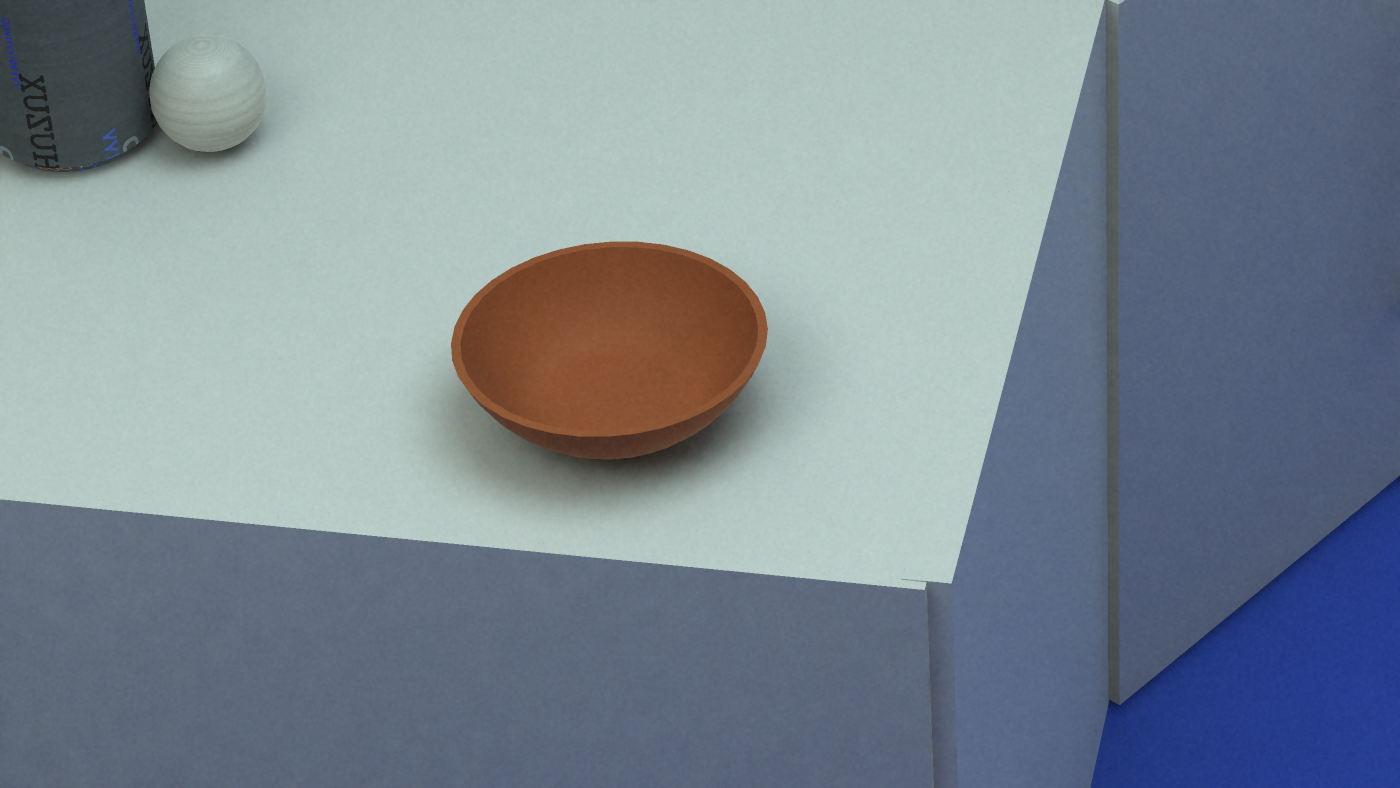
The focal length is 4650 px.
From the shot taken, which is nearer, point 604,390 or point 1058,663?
point 604,390

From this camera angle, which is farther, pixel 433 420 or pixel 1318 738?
pixel 1318 738

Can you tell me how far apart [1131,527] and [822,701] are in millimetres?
381

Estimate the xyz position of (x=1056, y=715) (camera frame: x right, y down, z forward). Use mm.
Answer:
(128, 116, 1672)

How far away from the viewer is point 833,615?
4.594 ft

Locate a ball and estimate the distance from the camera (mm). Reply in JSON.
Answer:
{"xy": [208, 93], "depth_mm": 1557}

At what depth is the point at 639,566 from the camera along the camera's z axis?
4.609ft

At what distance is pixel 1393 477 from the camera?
192.7 centimetres

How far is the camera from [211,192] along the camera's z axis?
156.6 cm

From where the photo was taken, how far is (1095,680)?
178.4cm

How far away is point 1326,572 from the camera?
1890 mm

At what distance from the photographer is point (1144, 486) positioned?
1775 millimetres

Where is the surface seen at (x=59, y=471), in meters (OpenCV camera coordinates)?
(-0.200, 0.024, 1.454)

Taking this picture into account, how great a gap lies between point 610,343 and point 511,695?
118 mm

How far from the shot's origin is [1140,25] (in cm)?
164.0

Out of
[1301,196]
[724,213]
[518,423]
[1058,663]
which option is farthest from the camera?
[1301,196]

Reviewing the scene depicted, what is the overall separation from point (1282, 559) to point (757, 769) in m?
0.489

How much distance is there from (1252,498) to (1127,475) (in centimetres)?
10.0
